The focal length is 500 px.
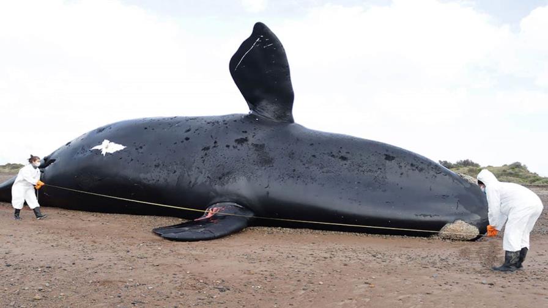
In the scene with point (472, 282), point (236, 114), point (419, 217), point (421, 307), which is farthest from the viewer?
point (236, 114)

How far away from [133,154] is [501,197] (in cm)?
696

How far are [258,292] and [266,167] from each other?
172 inches

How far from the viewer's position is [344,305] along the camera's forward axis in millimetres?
4777

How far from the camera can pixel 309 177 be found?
9180 millimetres

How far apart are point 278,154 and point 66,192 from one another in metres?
4.99

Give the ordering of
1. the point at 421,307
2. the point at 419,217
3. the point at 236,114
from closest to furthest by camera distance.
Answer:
the point at 421,307 → the point at 419,217 → the point at 236,114

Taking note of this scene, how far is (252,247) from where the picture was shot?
728cm

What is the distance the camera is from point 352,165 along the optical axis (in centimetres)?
932

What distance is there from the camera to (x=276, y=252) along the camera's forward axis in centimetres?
697

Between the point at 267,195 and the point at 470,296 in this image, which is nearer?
the point at 470,296

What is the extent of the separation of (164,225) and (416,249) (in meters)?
4.48

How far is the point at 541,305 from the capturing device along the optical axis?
191 inches

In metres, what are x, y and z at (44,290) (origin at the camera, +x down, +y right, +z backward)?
(1.37, -2.29, -5.00)

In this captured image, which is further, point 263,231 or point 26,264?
point 263,231

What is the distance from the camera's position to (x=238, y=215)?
28.6ft

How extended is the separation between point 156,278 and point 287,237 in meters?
3.31

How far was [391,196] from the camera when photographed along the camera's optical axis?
350 inches

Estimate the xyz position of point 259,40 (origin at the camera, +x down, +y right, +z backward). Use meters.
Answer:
(-2.17, -0.27, -9.52)

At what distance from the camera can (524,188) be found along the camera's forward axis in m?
7.20

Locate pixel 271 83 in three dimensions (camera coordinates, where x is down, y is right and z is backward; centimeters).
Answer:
(-139, -5, -984)

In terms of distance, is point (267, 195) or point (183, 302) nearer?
point (183, 302)

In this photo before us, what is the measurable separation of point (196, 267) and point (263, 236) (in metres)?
2.66
